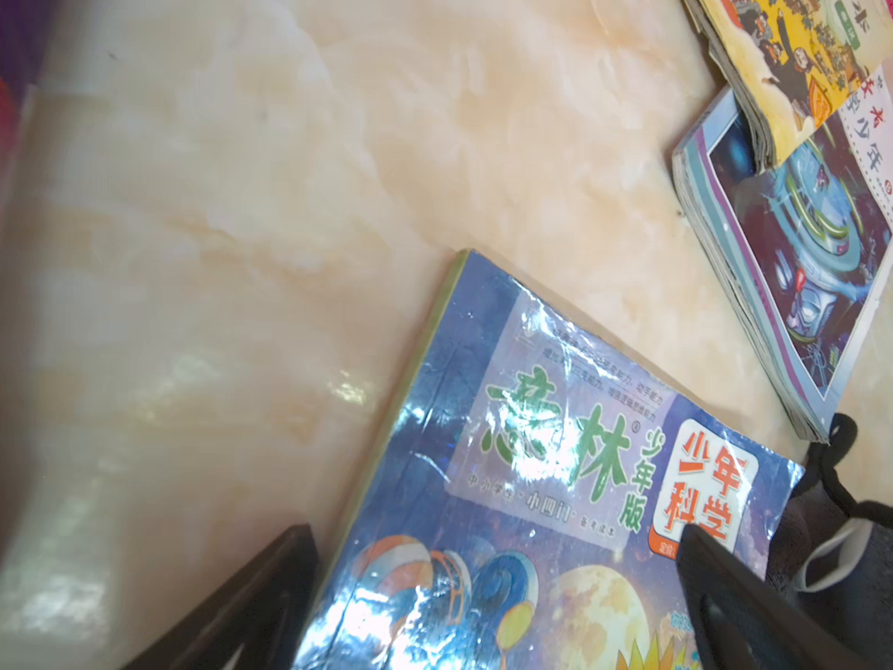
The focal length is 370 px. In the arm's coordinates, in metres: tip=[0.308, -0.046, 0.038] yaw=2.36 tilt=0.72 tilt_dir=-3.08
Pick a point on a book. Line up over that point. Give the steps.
Book: at (549, 466)
Where the gripper would land: (464, 511)
Error right in the picture ≈ 0.031 m
Error up in the picture ≈ 0.008 m
Picture right, in the arm's axes = (cos(yaw), sin(yaw)) = (cos(2.36), sin(2.36)) = (-0.710, 0.704)
Picture up, in the arm's axes = (-sin(yaw), cos(yaw)) = (-0.704, -0.710)
Move = error right × picture right + error up × picture up = 0.031 × (-0.710, 0.704) + 0.008 × (-0.704, -0.710) = (-0.028, 0.016) m
Target = tip + move = (0.308, -0.046) + (-0.028, 0.016) = (0.280, -0.030) m
Length of the move = √((-0.028)² + 0.016²) = 0.032 m
Lined up before moving (within 0.02 m)? 0.032 ≥ 0.02, so no
